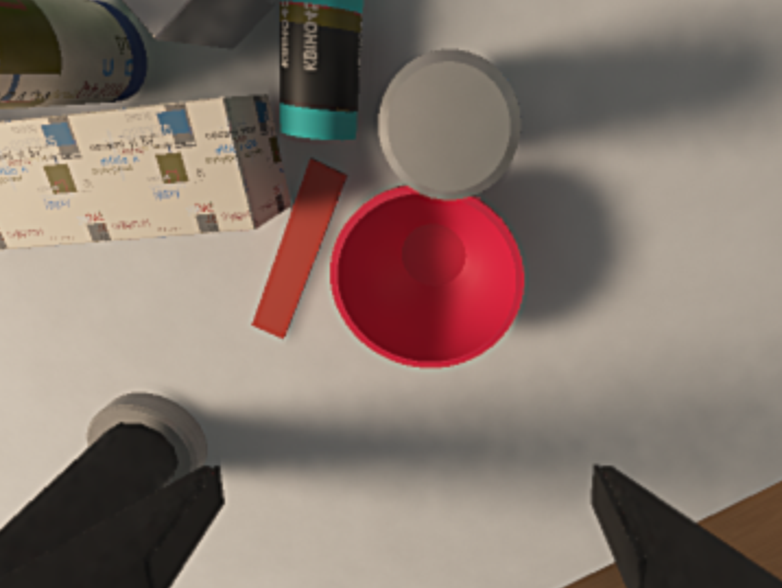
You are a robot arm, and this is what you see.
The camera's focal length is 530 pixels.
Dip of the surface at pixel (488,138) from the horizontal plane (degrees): 0
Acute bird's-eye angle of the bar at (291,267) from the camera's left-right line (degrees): 67
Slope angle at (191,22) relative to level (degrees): 90
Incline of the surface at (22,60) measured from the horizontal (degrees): 90
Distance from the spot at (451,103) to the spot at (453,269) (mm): 170
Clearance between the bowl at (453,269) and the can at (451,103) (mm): 10
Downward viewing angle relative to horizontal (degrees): 66
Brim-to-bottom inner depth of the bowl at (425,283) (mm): 52
